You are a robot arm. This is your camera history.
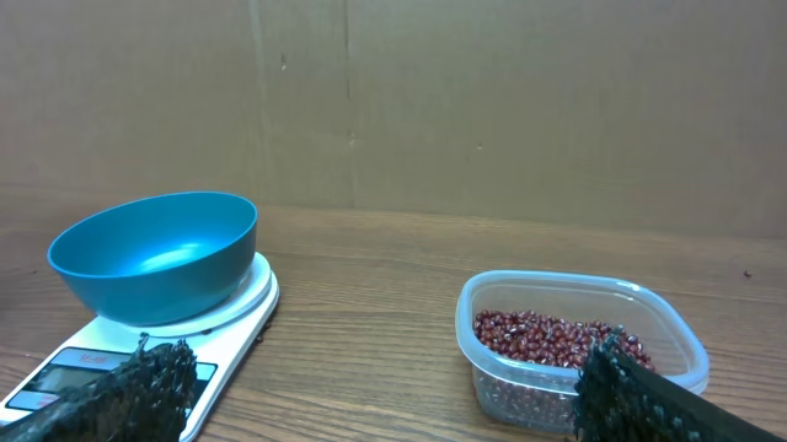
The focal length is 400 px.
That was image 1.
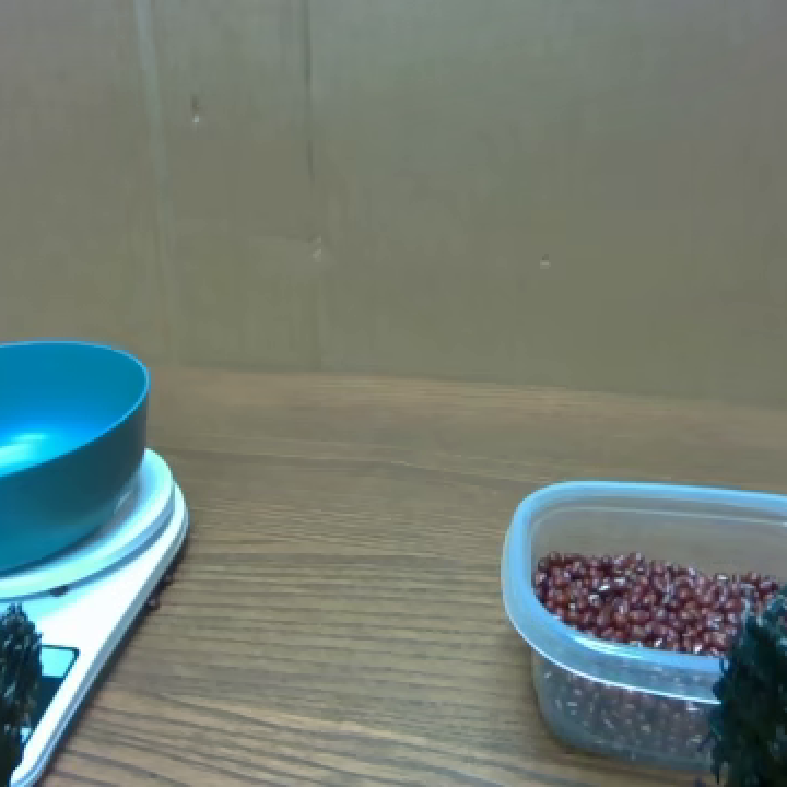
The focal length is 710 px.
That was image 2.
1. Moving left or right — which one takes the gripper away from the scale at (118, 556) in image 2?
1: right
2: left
1: right
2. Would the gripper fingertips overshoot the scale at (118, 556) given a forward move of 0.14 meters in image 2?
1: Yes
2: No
2: No
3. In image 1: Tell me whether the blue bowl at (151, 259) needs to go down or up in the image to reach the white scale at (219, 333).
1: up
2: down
2: down
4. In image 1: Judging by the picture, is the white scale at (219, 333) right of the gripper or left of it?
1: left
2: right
1: left
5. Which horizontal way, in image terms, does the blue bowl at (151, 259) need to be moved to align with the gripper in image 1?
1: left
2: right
2: right
